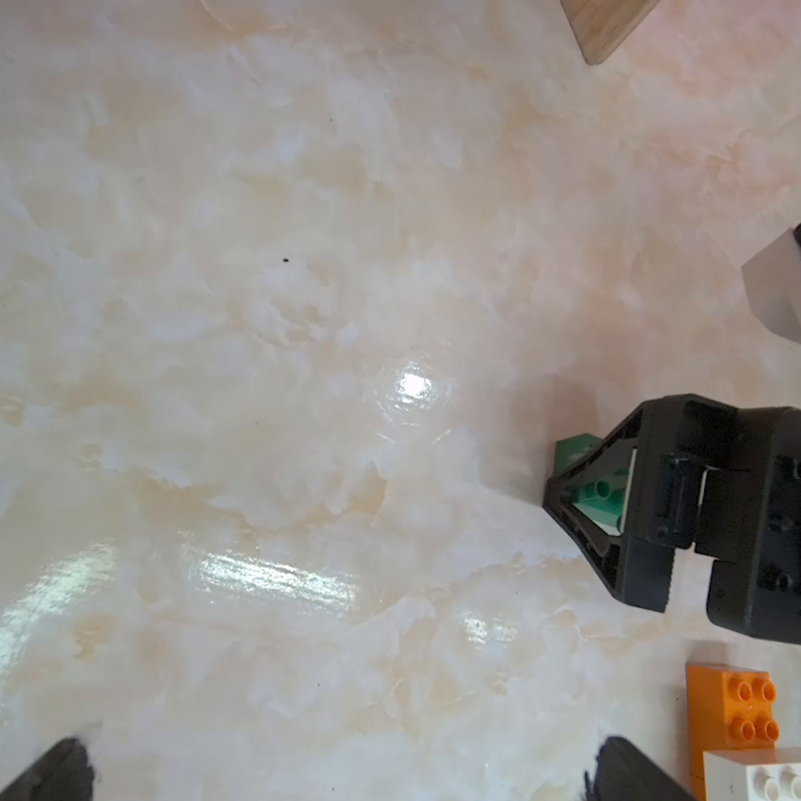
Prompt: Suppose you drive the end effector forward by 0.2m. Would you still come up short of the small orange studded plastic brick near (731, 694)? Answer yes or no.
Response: No.

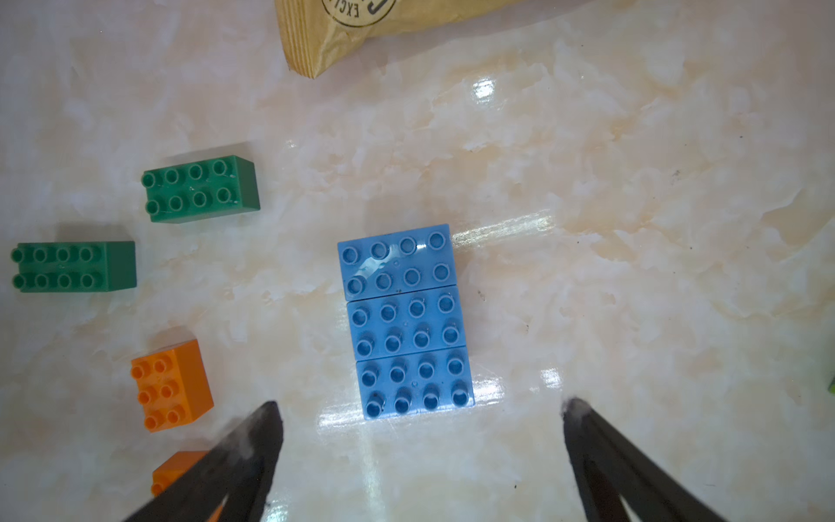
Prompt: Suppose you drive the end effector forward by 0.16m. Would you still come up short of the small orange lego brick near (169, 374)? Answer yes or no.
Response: No.

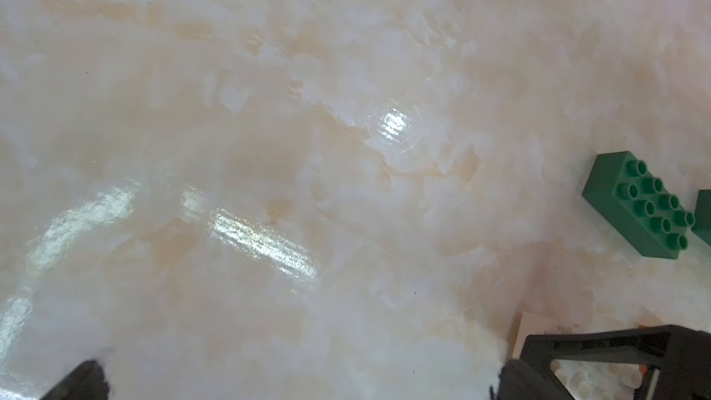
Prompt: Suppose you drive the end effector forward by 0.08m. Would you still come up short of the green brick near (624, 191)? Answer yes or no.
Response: Yes.

